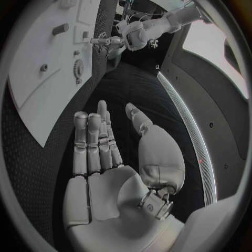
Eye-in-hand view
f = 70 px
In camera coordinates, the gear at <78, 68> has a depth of 0.20 m.
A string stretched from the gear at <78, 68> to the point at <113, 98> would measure 0.81 m.
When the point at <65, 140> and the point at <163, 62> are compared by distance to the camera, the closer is the point at <65, 140>.
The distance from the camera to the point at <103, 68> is 0.54 m.
